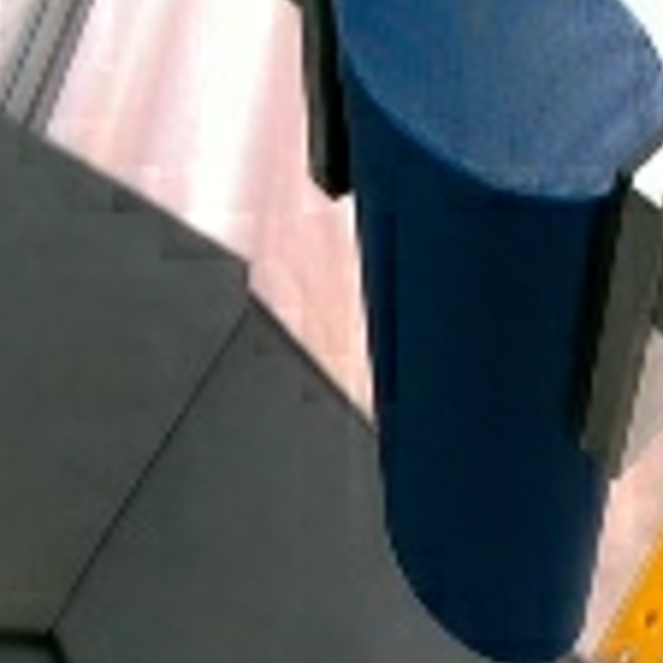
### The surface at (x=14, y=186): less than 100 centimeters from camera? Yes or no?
Yes

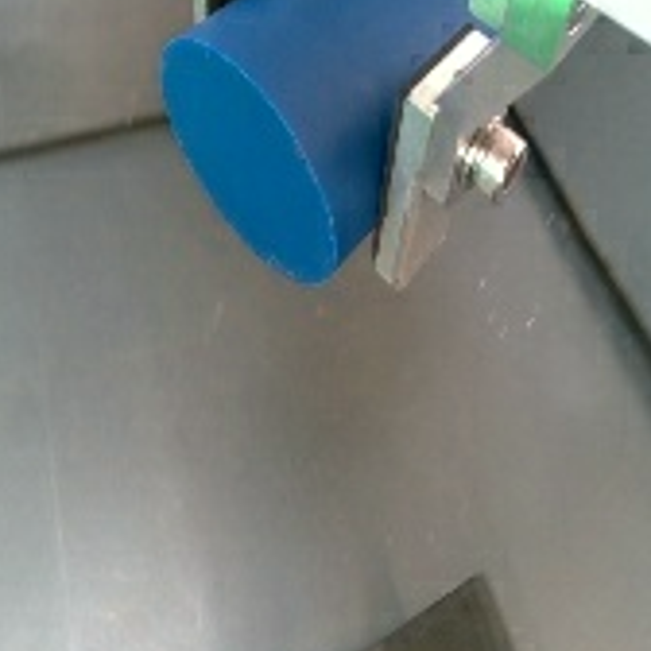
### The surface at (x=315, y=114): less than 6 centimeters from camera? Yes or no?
No

